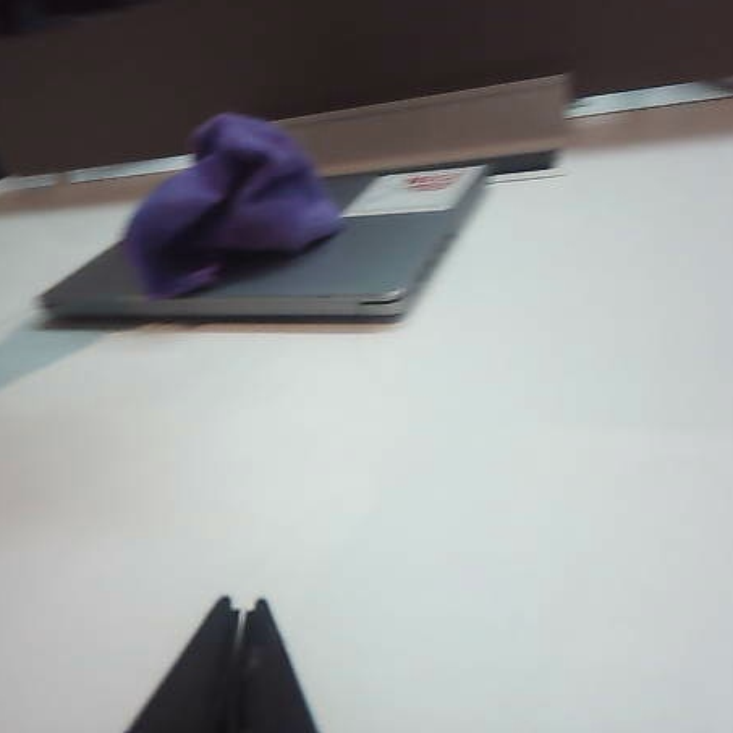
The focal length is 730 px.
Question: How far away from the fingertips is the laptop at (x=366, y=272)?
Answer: ~16.1 inches.

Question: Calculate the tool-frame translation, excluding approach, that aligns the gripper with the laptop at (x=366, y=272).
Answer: Right by 1.4 inches, down by 5.4 inches.

